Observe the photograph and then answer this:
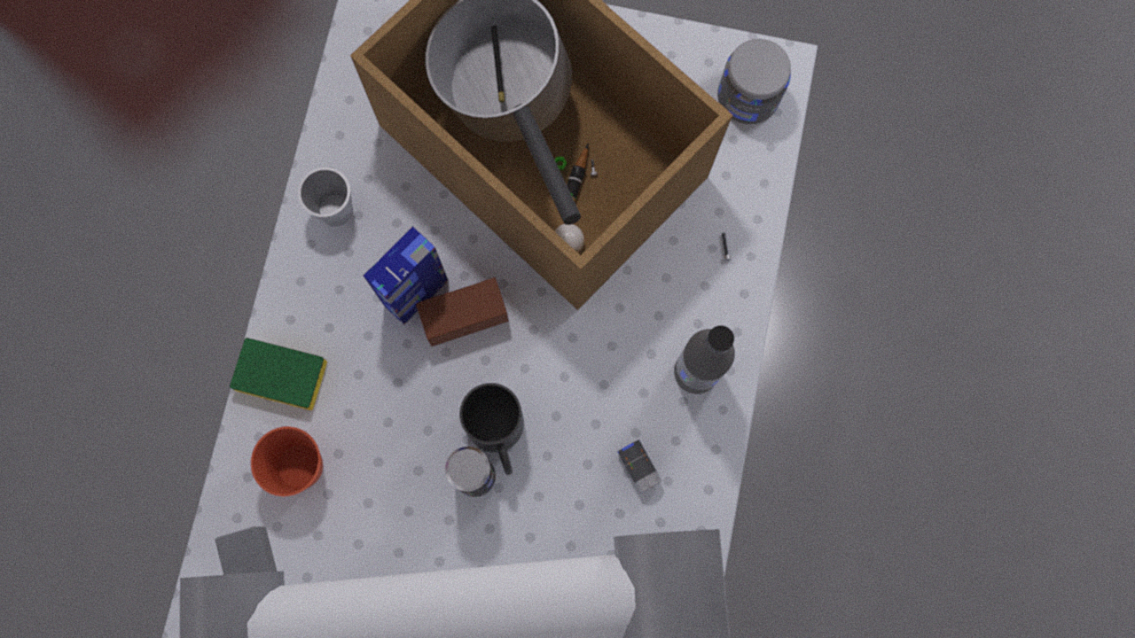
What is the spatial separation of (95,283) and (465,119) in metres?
1.19

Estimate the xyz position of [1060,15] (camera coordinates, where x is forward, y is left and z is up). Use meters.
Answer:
(2.384, -1.056, 0.650)

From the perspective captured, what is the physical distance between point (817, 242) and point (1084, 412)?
62.0cm

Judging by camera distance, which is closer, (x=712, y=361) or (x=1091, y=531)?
(x=712, y=361)

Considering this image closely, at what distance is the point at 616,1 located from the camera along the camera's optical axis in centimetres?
238.4

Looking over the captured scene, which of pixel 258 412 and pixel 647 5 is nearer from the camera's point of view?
pixel 258 412

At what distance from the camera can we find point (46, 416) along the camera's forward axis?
86.18 inches

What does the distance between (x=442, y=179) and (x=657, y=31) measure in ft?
1.23

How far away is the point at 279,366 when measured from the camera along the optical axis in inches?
56.72

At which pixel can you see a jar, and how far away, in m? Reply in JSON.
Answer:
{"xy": [755, 81], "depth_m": 1.456}

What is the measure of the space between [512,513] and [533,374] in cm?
18.3

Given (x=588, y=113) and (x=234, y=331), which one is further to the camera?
(x=234, y=331)

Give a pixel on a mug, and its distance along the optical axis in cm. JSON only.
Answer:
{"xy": [492, 419], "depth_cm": 145.3}

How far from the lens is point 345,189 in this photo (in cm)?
147.9

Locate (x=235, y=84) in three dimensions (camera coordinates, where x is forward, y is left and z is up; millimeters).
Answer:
(2337, 697, 492)

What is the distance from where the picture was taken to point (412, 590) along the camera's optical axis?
0.80m

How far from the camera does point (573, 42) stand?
149.0 centimetres

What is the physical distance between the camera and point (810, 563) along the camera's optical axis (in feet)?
7.02

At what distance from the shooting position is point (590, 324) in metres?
1.49
